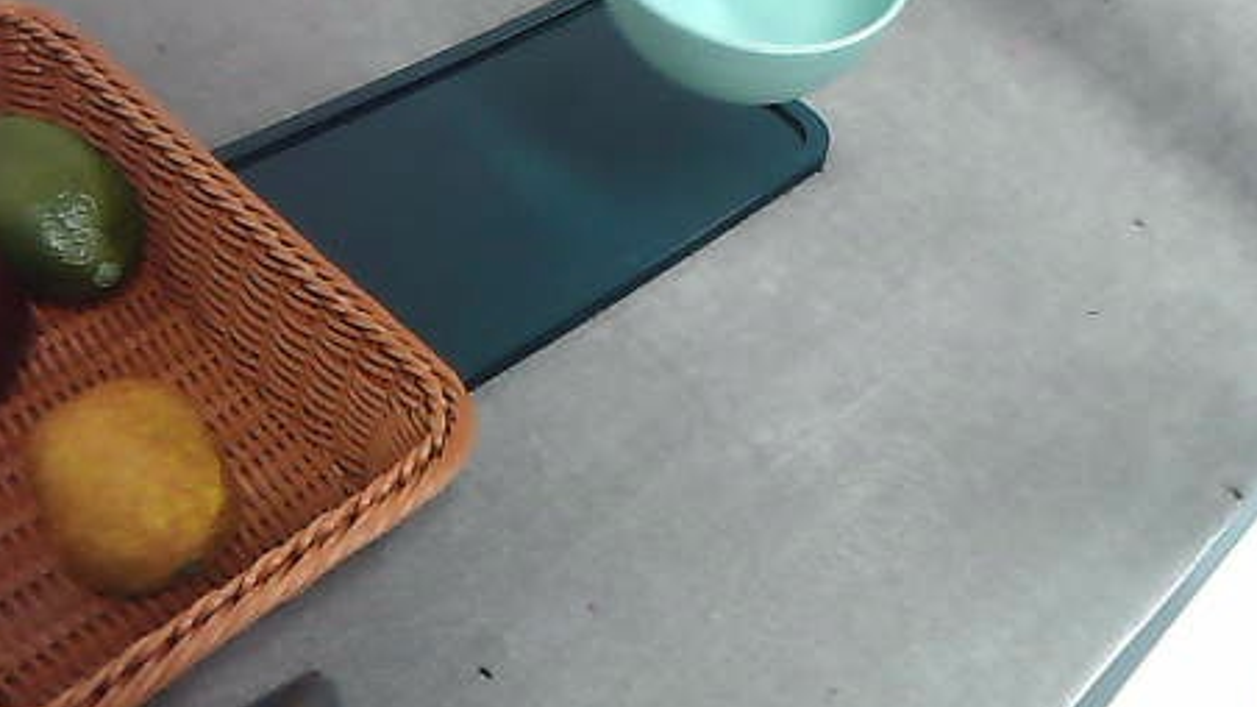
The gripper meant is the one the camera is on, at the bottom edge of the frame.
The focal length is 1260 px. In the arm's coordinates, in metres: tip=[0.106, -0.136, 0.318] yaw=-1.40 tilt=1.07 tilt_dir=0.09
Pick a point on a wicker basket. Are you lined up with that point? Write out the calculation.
Wicker basket: at (323, 327)
Going straight down, the gripper lands: below the picture
Error right in the picture ≈ -0.141 m
Error up in the picture ≈ 0.251 m
Picture right, in the arm's axes = (cos(yaw), sin(yaw)) = (cos(-1.40), sin(-1.40)) = (0.170, -0.985)
Picture up, in the arm's axes = (-sin(yaw), cos(yaw)) = (0.985, 0.170)
Move = error right × picture right + error up × picture up = -0.141 × (0.170, -0.985) + 0.251 × (0.985, 0.170) = (0.223, 0.182) m
Target = tip + move = (0.106, -0.136) + (0.223, 0.182) = (0.329, 0.046) m
Length of the move = √(0.223² + 0.182²) = 0.288 m
Lined up (within 0.02 m)? 0.288 ≥ 0.02, so no
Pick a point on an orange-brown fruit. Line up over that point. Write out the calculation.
Orange-brown fruit: at (126, 488)
Going straight down, the gripper lands: below the picture
Error right in the picture ≈ -0.184 m
Error up in the picture ≈ 0.177 m
Picture right, in the arm's axes = (cos(yaw), sin(yaw)) = (cos(-1.40), sin(-1.40)) = (0.170, -0.985)
Picture up, in the arm's axes = (-sin(yaw), cos(yaw)) = (0.985, 0.170)
Move = error right × picture right + error up × picture up = -0.184 × (0.170, -0.985) + 0.177 × (0.985, 0.170) = (0.143, 0.211) m
Target = tip + move = (0.106, -0.136) + (0.143, 0.211) = (0.249, 0.075) m
Length of the move = √(0.143² + 0.211²) = 0.255 m
Lined up before moving (within 0.02 m)? 0.255 ≥ 0.02, so no
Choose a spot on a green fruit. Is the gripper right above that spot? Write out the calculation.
Green fruit: at (43, 207)
Going straight down, the gripper lands: below the picture
Error right in the picture ≈ -0.243 m
Error up in the picture ≈ 0.284 m
Picture right, in the arm's axes = (cos(yaw), sin(yaw)) = (cos(-1.40), sin(-1.40)) = (0.170, -0.985)
Picture up, in the arm's axes = (-sin(yaw), cos(yaw)) = (0.985, 0.170)
Move = error right × picture right + error up × picture up = -0.243 × (0.170, -0.985) + 0.284 × (0.985, 0.170) = (0.238, 0.288) m
Target = tip + move = (0.106, -0.136) + (0.238, 0.288) = (0.344, 0.152) m
Length of the move = √(0.238² + 0.288²) = 0.374 m
Lined up (within 0.02 m)? 0.374 ≥ 0.02, so no
